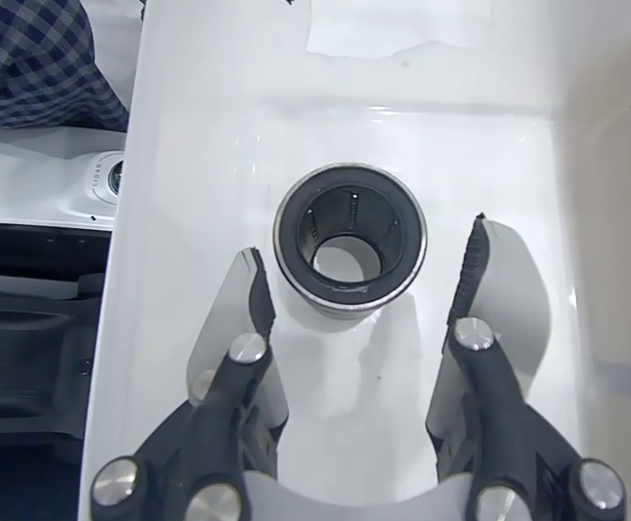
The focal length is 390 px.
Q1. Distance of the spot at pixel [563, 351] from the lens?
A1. 0.181 m

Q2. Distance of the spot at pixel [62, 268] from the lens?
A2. 0.549 m

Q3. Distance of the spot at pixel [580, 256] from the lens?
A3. 0.183 m

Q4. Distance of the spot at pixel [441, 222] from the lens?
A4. 0.198 m

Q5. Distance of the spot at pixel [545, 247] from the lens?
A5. 0.191 m

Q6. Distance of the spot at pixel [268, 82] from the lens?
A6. 0.204 m

